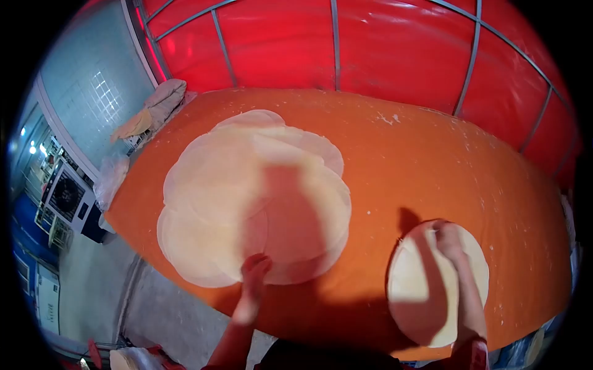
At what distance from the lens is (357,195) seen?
60.1cm

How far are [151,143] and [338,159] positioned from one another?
51.39 inches

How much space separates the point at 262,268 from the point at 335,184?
0.370 metres

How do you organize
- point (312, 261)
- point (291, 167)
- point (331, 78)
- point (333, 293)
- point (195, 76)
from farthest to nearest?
point (195, 76)
point (331, 78)
point (291, 167)
point (312, 261)
point (333, 293)

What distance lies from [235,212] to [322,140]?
445 millimetres

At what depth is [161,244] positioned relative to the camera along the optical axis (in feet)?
1.864

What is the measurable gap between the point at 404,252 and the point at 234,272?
487 mm

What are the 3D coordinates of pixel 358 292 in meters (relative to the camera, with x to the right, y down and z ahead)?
(0.157, 0.247, 0.442)

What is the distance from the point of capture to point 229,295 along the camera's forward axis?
46.0 centimetres

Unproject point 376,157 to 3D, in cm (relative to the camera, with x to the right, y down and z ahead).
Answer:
(30.0, -16.2, 68.4)

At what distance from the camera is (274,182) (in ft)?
2.164

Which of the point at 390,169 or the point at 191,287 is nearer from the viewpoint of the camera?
the point at 191,287

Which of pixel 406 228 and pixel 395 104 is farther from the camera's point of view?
pixel 395 104

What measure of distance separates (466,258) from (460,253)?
0.021 meters

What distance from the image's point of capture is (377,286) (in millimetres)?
446

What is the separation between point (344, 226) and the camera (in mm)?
553

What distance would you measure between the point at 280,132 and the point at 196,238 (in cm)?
55.2

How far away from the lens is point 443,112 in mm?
920

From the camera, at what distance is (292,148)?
0.741 m

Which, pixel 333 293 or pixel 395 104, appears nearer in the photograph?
pixel 333 293

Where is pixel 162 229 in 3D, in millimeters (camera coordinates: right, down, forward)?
(-538, 119, 593)

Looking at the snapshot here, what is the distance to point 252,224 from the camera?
58.4 cm

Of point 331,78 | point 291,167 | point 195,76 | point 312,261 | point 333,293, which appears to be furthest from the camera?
point 195,76
